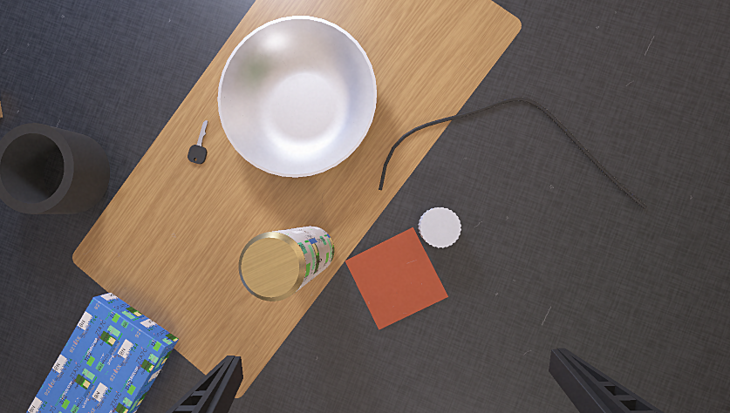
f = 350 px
Prompt: What distance separates the bowl seen at (296, 96) from the camera? Answer in metres. A rough figure will do.
Response: The depth is 0.40 m.

Prompt: I'd like the distance from the camera to the key seen at (199, 148). Answer in metres. A rough figure will do.
Response: 0.41 m or so.

Prompt: Estimate how far from the lens the cap seen at (440, 226) is. Answer in metres. A rough figure will do.
Response: Maybe 0.36 m.

Prompt: How far does the camera sit from the can seen at (284, 261)? Answer in metres. A rough figure will do.
Response: 0.27 m.

Prompt: For this image, determine the depth of pixel (721, 161). Answer in metres. A rough figure will do.
Response: 0.37 m or so.

Prompt: I'd like the distance from the camera to the box seen at (105, 363). Answer in metres. A rough figure will do.
Response: Maybe 0.39 m.

